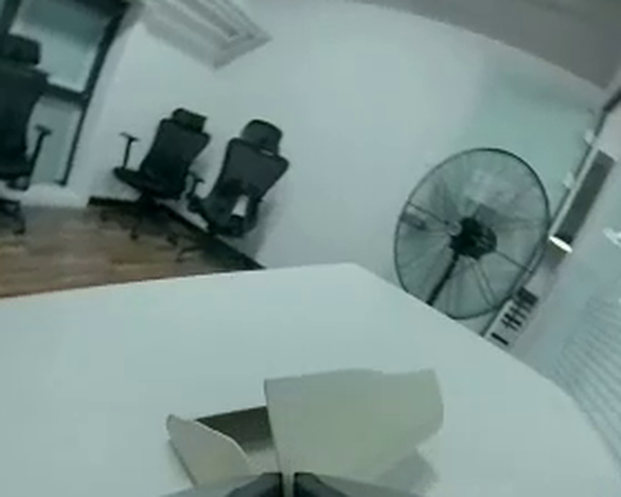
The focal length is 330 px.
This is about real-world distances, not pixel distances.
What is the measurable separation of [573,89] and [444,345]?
2.46 metres

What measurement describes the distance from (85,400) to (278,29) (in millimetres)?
3440

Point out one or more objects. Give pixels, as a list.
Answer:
- glasses case (338, 416)

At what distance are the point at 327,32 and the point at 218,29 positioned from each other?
3.335 ft

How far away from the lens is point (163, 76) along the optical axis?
107.41 inches

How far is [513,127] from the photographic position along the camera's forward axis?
208.1cm

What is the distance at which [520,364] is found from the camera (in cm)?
61.6

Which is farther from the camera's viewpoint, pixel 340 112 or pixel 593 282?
pixel 340 112

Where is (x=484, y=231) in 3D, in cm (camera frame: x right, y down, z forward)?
(76.4, -9.0, 139.9)

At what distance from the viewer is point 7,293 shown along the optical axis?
1297 millimetres

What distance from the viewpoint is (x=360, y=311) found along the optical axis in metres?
0.49

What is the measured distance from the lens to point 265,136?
236.5 cm

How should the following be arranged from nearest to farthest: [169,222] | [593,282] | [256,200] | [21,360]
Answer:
1. [21,360]
2. [593,282]
3. [256,200]
4. [169,222]

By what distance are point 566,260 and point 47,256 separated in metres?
2.72

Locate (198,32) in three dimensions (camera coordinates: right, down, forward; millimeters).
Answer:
(-986, -2006, 2785)

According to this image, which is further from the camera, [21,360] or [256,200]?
[256,200]

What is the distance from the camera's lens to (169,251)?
2.61m

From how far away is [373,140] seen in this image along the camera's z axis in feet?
8.20
